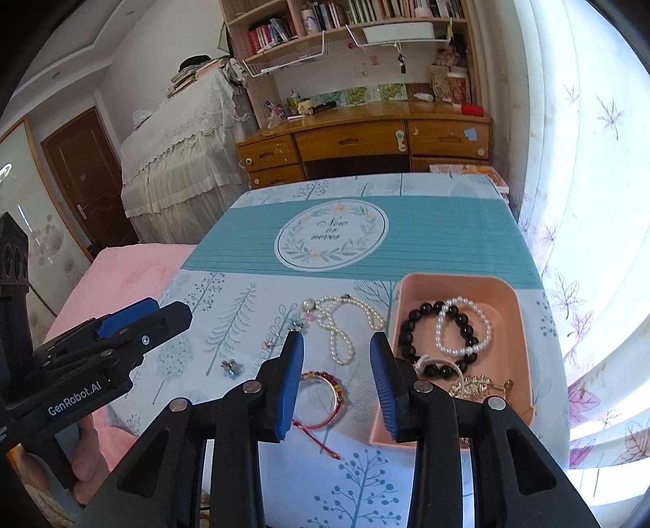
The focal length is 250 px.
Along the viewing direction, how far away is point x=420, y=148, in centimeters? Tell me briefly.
84.6 centimeters, roughly.
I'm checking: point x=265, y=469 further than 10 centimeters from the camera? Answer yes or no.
yes
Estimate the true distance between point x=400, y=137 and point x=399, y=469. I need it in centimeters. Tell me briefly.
Roughly 101.2 centimeters.
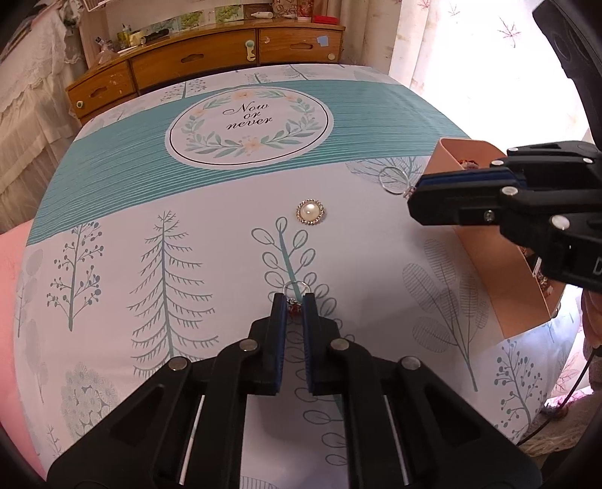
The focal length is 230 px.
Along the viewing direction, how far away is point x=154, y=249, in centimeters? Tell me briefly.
14.6 centimeters, roughly.
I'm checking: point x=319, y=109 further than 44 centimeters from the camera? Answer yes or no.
no
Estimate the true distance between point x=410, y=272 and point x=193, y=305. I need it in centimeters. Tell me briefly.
Roughly 14.3 centimeters.
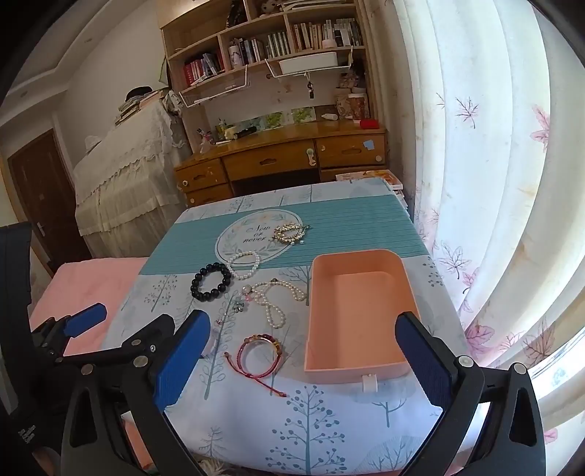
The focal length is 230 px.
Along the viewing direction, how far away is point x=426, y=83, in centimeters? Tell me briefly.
39.4 centimeters, roughly.
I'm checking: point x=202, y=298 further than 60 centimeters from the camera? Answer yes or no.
no
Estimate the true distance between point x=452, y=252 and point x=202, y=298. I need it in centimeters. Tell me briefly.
Roughly 56.8 centimeters.
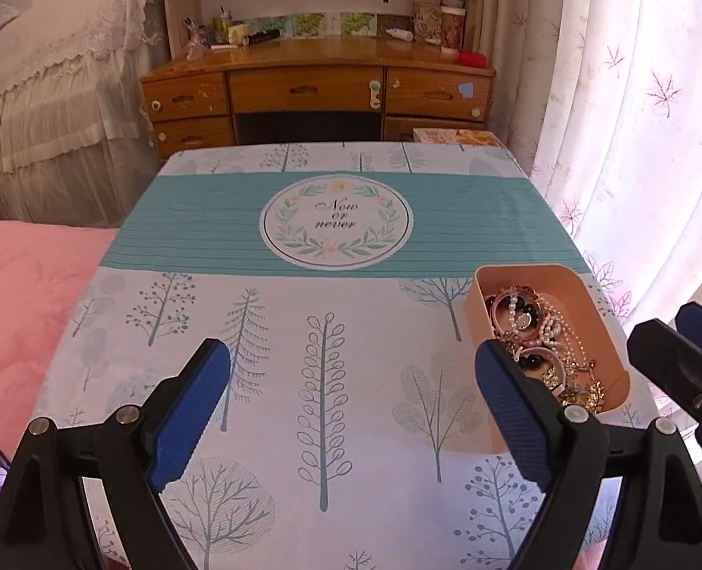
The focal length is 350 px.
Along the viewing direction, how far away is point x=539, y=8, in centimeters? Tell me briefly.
58.8 centimeters, roughly.
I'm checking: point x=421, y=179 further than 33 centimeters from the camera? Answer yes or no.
yes
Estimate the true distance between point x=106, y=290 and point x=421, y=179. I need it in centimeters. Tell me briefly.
Roughly 48.1 centimeters.
